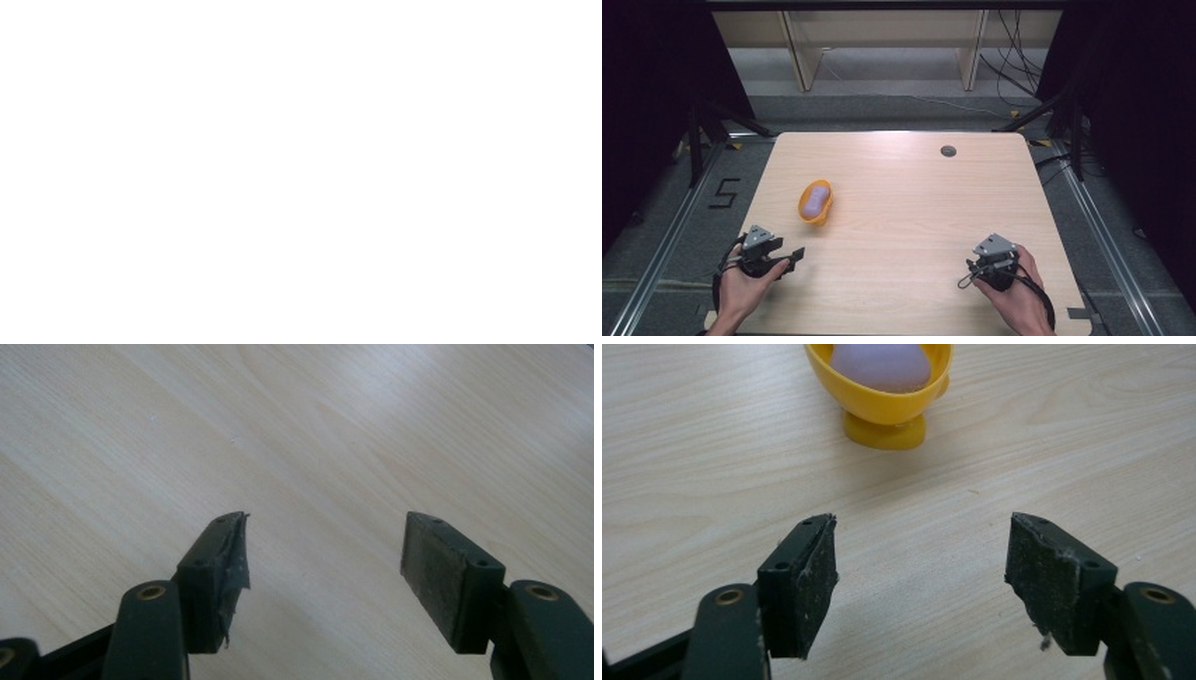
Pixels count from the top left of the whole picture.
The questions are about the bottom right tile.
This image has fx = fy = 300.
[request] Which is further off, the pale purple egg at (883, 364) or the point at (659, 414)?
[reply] the point at (659, 414)
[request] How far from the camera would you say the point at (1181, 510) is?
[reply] about 18.3 centimeters
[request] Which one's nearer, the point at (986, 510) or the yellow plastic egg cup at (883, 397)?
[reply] the yellow plastic egg cup at (883, 397)
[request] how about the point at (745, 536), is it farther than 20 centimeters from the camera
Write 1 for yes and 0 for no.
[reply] 0
